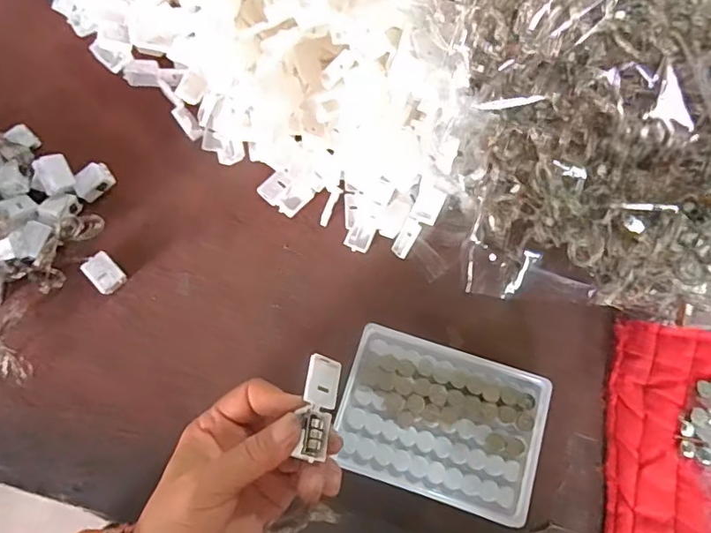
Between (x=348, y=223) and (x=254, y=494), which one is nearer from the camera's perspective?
(x=254, y=494)

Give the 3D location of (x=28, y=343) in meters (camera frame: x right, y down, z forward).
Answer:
(-0.231, 0.055, 0.378)

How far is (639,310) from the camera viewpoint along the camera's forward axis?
14.87 inches

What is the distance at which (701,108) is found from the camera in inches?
11.93

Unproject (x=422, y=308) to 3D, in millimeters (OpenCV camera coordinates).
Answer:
(49, 30, 389)

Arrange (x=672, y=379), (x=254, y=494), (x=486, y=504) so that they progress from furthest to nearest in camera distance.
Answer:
(x=672, y=379)
(x=486, y=504)
(x=254, y=494)

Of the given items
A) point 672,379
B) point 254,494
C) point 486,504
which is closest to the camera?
point 254,494

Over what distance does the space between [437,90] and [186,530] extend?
31.8 cm

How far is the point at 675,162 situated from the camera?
1.058 ft

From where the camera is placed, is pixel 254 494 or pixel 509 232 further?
pixel 509 232

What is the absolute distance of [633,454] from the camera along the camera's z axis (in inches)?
14.06

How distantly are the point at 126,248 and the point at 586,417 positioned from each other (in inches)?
13.94

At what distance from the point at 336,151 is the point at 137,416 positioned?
0.24 m

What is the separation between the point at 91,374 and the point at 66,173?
0.487ft

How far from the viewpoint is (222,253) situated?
0.40m

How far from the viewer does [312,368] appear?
29.9 centimetres

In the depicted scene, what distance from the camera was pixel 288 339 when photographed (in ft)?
1.25

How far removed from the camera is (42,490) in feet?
1.16

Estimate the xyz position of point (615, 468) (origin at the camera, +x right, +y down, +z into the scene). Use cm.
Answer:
(17.3, 13.4, 35.7)

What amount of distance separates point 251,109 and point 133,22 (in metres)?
0.12

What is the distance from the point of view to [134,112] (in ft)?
1.48

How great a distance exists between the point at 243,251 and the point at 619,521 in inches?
12.45
